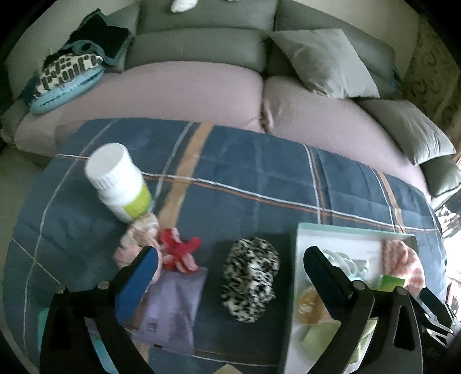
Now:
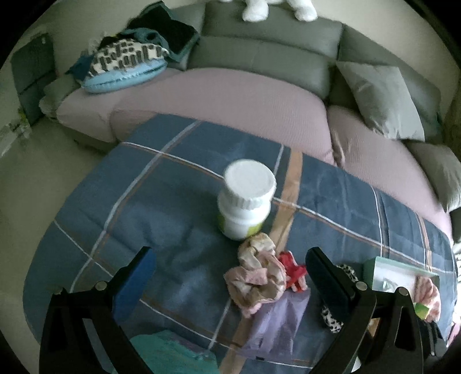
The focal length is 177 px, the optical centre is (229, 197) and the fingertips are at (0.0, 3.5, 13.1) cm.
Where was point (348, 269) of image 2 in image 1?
[258, 242]
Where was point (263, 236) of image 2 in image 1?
[148, 215]
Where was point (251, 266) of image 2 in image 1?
[125, 245]
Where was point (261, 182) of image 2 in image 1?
[111, 160]
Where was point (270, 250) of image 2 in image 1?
[148, 228]
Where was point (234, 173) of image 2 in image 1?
[92, 158]
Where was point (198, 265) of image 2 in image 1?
[100, 251]
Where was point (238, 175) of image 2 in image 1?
[94, 159]
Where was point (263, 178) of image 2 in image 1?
[114, 156]
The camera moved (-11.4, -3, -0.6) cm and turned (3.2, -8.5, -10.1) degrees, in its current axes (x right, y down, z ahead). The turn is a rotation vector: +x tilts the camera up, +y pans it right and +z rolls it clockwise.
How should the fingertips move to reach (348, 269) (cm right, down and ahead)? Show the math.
Match in image 1: (258, 242)
Lens distortion: too large to triangulate
Estimated depth ~ 19.1 cm
Right of the camera ~ 16.5 cm
Down from the camera ~ 10.0 cm
Offset = (right, down, depth) - fingertips = (16.5, 10.0, 19.1) - (0.0, 3.5, 13.1) = (16.5, 6.5, 6.0) cm
Between the fingers? no
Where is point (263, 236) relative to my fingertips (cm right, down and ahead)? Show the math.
Match in image 1: (148, 215)
Lens distortion: too large to triangulate
Estimated depth ~ 21.5 cm
Right of the camera ~ 4.3 cm
Down from the camera ~ 4.8 cm
Offset = (right, down, depth) - fingertips = (4.3, 4.8, 21.5) - (0.0, 3.5, 13.1) = (4.3, 1.3, 8.4) cm
Between the fingers? no
